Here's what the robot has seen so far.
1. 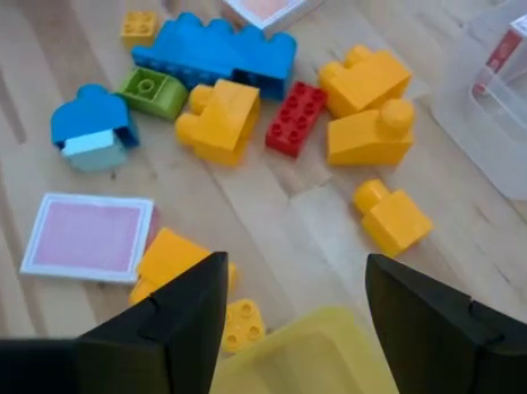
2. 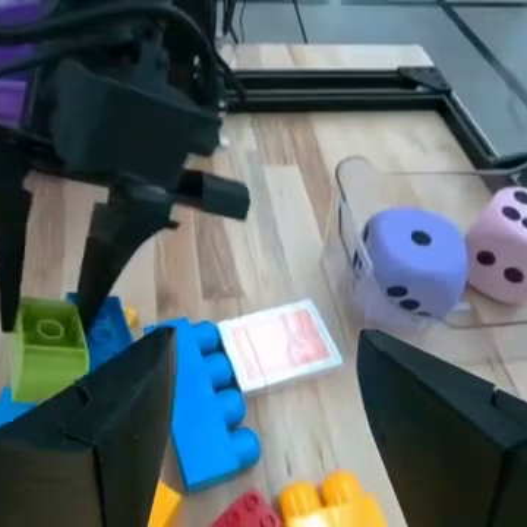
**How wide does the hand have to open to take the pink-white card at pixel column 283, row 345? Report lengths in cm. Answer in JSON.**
{"result_cm": 8.7}

